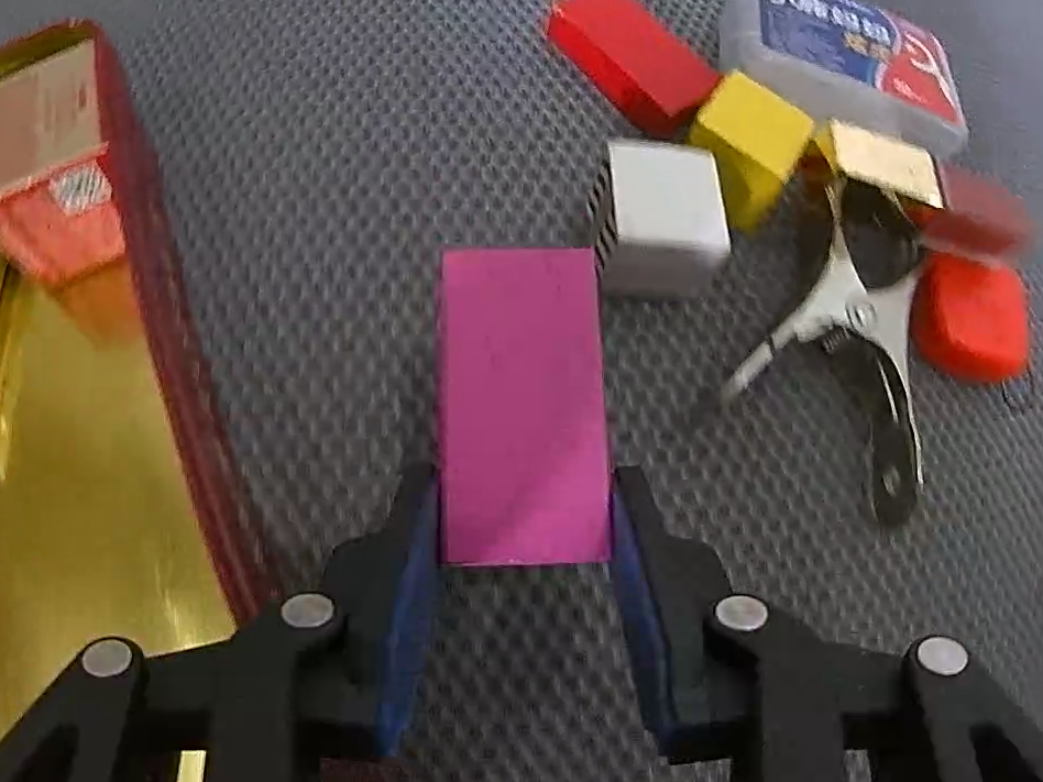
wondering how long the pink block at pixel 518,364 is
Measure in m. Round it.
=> 0.06 meters
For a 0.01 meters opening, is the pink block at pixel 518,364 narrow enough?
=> no
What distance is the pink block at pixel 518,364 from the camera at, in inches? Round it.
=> 5 inches
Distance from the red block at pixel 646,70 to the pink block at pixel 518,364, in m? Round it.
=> 0.12 meters
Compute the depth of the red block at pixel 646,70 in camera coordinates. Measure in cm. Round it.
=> 20 centimeters
